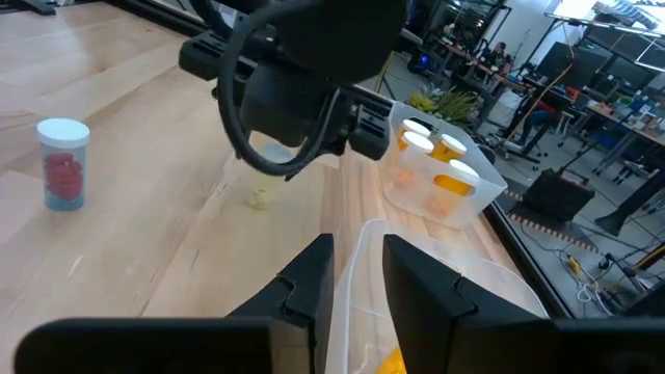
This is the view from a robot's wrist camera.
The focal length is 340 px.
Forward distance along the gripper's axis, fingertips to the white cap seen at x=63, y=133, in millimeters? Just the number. 115
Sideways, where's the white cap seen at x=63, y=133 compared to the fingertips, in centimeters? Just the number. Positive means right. -18.0
